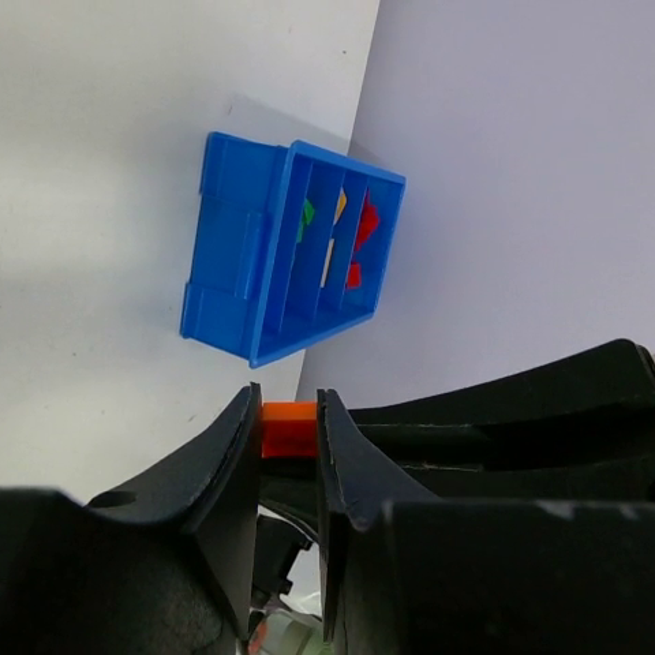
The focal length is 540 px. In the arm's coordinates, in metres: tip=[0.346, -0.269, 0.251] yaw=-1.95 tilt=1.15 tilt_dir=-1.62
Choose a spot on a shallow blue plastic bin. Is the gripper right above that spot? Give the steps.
Shallow blue plastic bin: at (259, 303)
Going straight down, the gripper lands: left of the image
Offset right in the image ~ 0.235 m
Offset up in the image ~ -0.135 m
Image right, in the arm's axes = (cos(yaw), sin(yaw)) = (cos(-1.95), sin(-1.95)) = (-0.370, -0.929)
Image up, in the arm's axes = (-sin(yaw), cos(yaw)) = (0.929, -0.370)
Move = offset right * image right + offset up * image up = 0.235 * (-0.370, -0.929) + (-0.135) * (0.929, -0.370) = (-0.212, -0.168) m
New position = tip + move = (0.346, -0.269) + (-0.212, -0.168) = (0.134, -0.437) m
Length of the move = sqrt((-0.212)**2 + (-0.168)**2) = 0.270 m
Lined up (within 0.02 m)? 0.270 >= 0.02, so no
